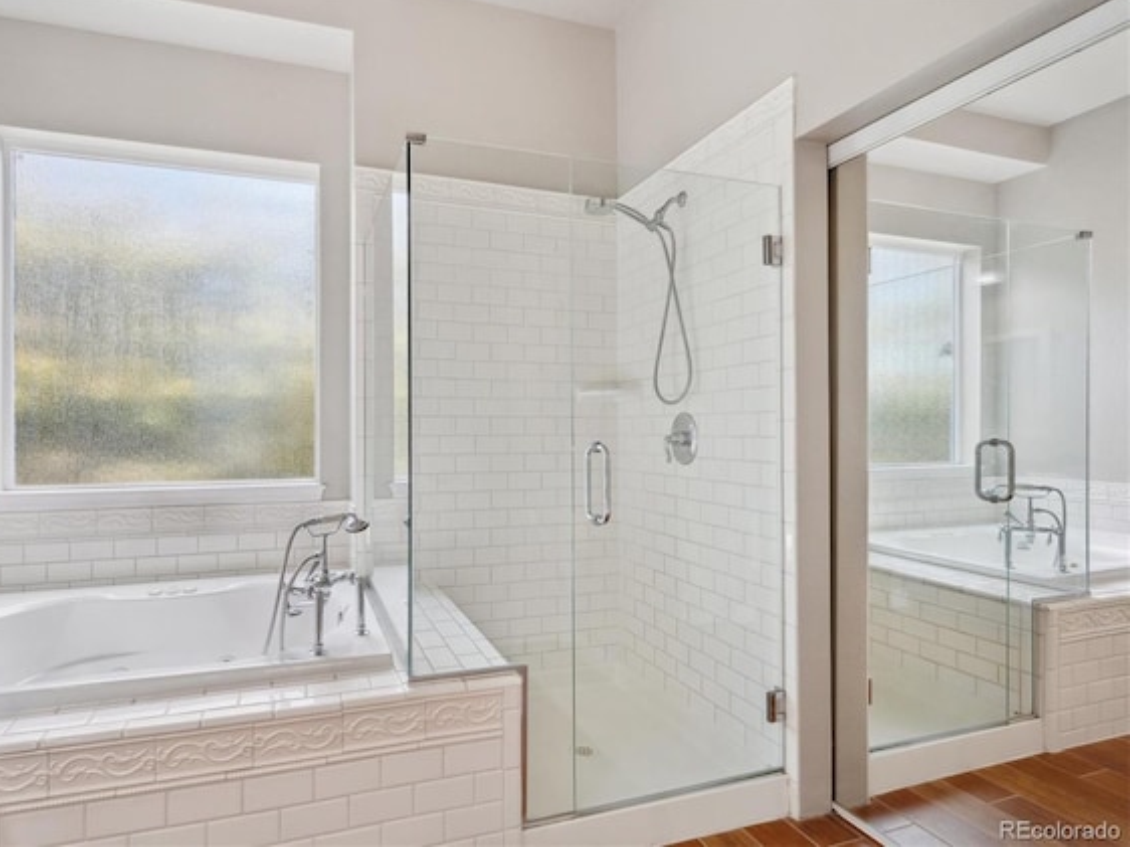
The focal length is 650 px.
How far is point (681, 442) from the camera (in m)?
2.38
